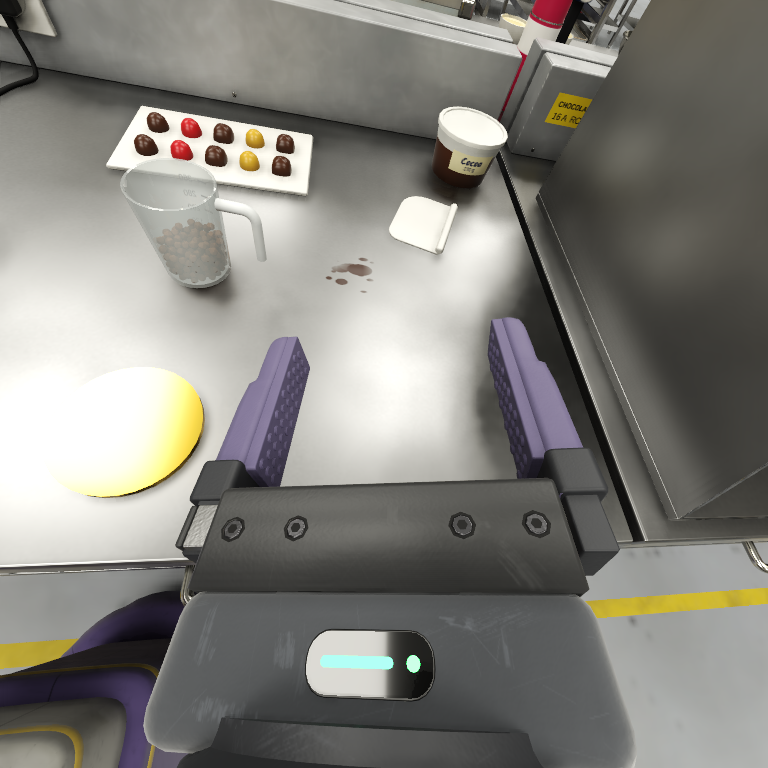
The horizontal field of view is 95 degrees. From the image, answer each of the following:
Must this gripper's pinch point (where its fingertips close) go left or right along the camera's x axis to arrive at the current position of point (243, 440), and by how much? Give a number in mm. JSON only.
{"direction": "left", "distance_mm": 43}

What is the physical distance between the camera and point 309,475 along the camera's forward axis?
12.38 inches

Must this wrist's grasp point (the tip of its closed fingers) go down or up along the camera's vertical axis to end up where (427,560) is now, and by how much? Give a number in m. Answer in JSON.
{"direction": "down", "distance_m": 0.045}

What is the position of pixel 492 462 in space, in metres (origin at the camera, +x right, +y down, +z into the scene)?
(0.111, 0.080, 0.353)

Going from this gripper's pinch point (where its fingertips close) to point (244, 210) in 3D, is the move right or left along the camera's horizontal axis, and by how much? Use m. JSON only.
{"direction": "left", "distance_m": 0.139}

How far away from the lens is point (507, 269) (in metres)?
0.507

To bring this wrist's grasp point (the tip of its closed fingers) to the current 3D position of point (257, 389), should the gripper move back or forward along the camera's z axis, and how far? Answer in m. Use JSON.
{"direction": "back", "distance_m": 0.020}

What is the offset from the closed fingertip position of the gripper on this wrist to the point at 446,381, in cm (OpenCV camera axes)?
(6.7, 1.2, 26.2)

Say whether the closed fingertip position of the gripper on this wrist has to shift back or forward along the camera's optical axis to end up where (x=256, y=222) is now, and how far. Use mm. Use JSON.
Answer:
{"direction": "forward", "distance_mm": 217}

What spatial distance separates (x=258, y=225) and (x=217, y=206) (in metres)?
0.039

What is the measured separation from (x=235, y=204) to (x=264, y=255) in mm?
59

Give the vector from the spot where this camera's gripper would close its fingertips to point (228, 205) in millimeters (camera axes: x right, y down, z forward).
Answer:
(-153, -157, 204)

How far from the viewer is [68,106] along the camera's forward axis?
0.506 m

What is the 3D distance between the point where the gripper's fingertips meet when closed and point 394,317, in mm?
302

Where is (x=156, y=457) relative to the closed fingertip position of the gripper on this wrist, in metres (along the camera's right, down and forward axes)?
(-0.197, 0.077, 0.164)

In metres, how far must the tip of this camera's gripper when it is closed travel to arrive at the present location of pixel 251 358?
0.272

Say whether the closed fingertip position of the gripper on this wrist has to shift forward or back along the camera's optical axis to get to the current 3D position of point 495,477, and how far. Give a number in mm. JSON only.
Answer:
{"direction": "forward", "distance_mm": 217}

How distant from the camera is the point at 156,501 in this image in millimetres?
283

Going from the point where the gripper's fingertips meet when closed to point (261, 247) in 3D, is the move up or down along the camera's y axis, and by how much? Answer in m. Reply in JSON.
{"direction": "up", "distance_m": 0.132}
